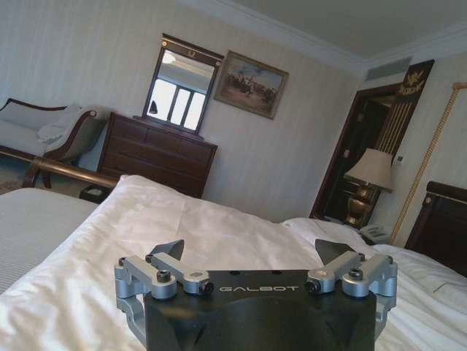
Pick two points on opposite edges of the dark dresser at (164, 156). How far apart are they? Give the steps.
Real span: about 112.9 cm
Endpoints: (105, 142), (209, 168)
Apparent span = sqrt((209 - 105)^2 + (168 - 142)^2) = 107 px
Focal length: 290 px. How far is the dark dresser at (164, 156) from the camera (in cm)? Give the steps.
Depth = focal length * real span / apparent span = 290 * 112.9 / 107 = 306.0 cm
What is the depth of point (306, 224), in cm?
177.3
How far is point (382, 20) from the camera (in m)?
2.733
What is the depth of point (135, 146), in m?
3.066
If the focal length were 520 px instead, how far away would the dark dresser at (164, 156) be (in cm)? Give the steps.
Depth = focal length * real span / apparent span = 520 * 112.9 / 107 = 548.7 cm
